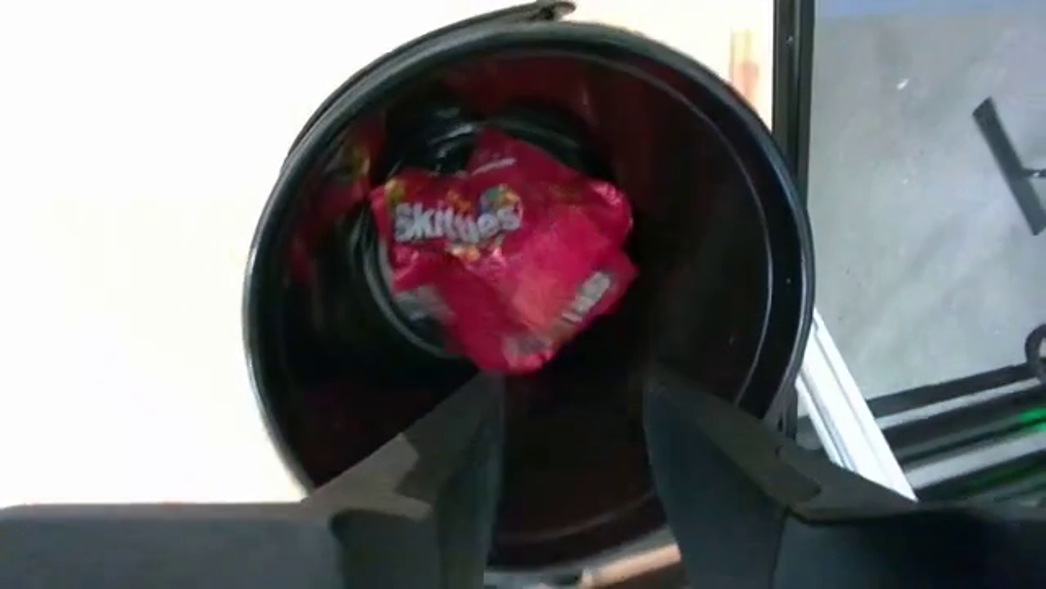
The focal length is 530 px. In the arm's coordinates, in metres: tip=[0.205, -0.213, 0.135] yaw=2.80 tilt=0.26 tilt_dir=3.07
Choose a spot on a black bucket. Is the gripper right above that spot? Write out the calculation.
Black bucket: pixel (466, 66)
Spot straight below the gripper: (488, 278)
Offset right in the picture ≈ -0.017 m
Offset up in the picture ≈ 0.065 m
Picture right, in the arm's axes = (cos(yaw), sin(yaw)) = (cos(2.80), sin(2.80)) = (-0.942, 0.335)
Picture up, in the arm's axes = (-sin(yaw), cos(yaw)) = (-0.335, -0.942)
Move = offset right · picture right + offset up · picture up = -0.017 · (-0.942, 0.335) + 0.065 · (-0.335, -0.942) = (-0.006, -0.067) m
New position = tip + move = (0.205, -0.213) + (-0.006, -0.067) = (0.199, -0.280) m
Length of the move = √((-0.006)² + (-0.067)²) = 0.067 m
Lined up (within 0.02 m)? 0.067 ≥ 0.02, so no
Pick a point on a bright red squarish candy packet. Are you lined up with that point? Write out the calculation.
Bright red squarish candy packet: pixel (502, 231)
Spot straight below the gripper: (488, 278)
Offset right in the picture ≈ 0.006 m
Offset up in the picture ≈ 0.018 m
Picture right, in the arm's axes = (cos(yaw), sin(yaw)) = (cos(2.80), sin(2.80)) = (-0.942, 0.335)
Picture up, in the arm's axes = (-sin(yaw), cos(yaw)) = (-0.335, -0.942)
Move = offset right · picture right + offset up · picture up = 0.006 · (-0.942, 0.335) + 0.018 · (-0.335, -0.942) = (-0.012, -0.015) m
New position = tip + move = (0.205, -0.213) + (-0.012, -0.015) = (0.193, -0.228) m
Length of the move = √((-0.012)² + (-0.015)²) = 0.019 m
Lined up (within 0.02 m)? 0.019 < 0.02, so yes
